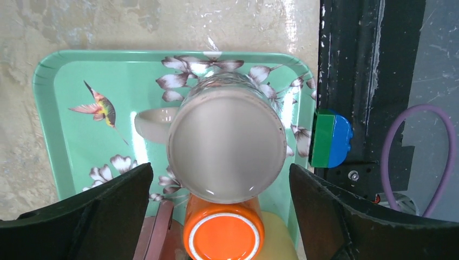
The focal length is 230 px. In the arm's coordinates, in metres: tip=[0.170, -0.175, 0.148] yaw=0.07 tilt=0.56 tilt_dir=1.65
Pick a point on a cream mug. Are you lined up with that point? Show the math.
Cream mug: pixel (227, 135)
Where the gripper would land: (220, 170)
Error right in the image ≈ 0.005 m
Error up in the image ≈ 0.024 m
Image right, in the arm's axes = (cos(yaw), sin(yaw)) = (cos(0.07), sin(0.07)) = (0.998, 0.070)
Image up, in the arm's axes = (-sin(yaw), cos(yaw)) = (-0.070, 0.998)
Move = error right × image right + error up × image up = 0.005 × (0.998, 0.070) + 0.024 × (-0.070, 0.998) = (0.003, 0.024) m
New position = tip + move = (0.170, -0.175) + (0.003, 0.024) = (0.173, -0.151) m
Length of the move = √(0.003² + 0.024²) = 0.024 m
Lined up (within 0.02 m)? 0.024 ≥ 0.02, so no
